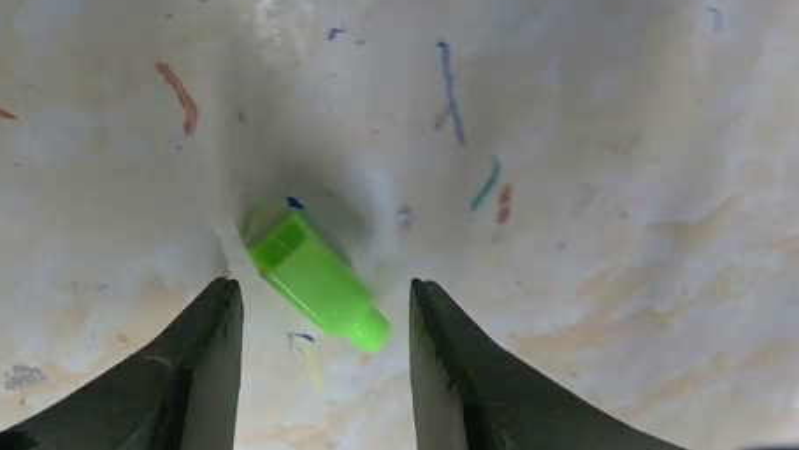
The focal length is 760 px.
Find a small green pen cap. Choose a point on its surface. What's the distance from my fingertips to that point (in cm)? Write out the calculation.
Where the fingertips would meet: at (321, 281), depth ≈ 14.9 cm
Small green pen cap: at (295, 261), depth ≈ 15.3 cm
Ahead = object depth - fingertip depth = 15.3 - 14.9 = 0.4 cm
Right of the fingertips ≈ -0.5 cm
Down from the fingertips ≈ -0.4 cm
Straight-line distance = √(ahead² + right² + down²) = √(0.4² + (-0.5)² + (-0.4)²) = 0.8 cm
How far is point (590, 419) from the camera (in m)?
0.080
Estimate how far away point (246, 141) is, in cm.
14.5
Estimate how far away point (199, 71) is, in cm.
13.6
